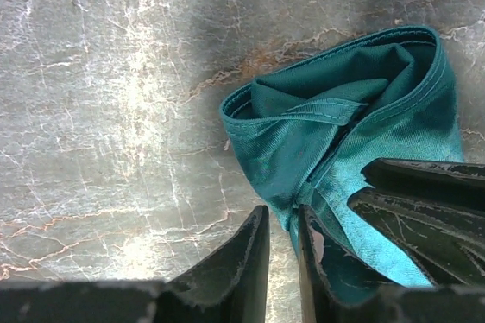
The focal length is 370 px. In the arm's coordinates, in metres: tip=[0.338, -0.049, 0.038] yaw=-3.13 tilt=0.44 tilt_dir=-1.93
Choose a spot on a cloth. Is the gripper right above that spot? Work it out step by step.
Cloth: pixel (353, 107)
Spot straight below the gripper: (280, 206)
Offset right in the picture ≈ 0.025 m
Offset up in the picture ≈ 0.045 m
Picture right, in the arm's axes = (cos(yaw), sin(yaw)) = (cos(-3.13), sin(-3.13)) = (-1.000, -0.012)
Picture up, in the arm's axes = (-sin(yaw), cos(yaw)) = (0.012, -1.000)
Move = offset right * picture right + offset up * picture up = 0.025 * (-1.000, -0.012) + 0.045 * (0.012, -1.000) = (-0.024, -0.045) m
New position = tip + move = (0.338, -0.049) + (-0.024, -0.045) = (0.314, -0.094) m
Distance to move = sqrt((-0.024)^2 + (-0.045)^2) = 0.051 m
Lined up (within 0.02 m)? 0.051 >= 0.02, so no
